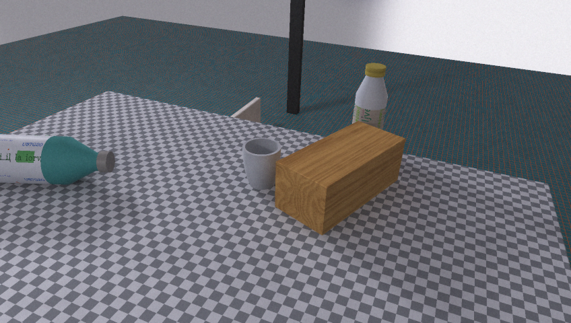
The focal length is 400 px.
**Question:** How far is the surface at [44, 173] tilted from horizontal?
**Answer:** 87 degrees

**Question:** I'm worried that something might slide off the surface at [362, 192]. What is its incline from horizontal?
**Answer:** 90 degrees

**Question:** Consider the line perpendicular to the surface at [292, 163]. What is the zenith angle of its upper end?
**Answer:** 0 degrees

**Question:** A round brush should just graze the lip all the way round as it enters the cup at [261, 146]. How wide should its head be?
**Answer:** 5 centimetres

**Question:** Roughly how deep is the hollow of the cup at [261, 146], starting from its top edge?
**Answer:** 6 centimetres

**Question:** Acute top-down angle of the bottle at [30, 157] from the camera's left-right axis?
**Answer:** 1 degree

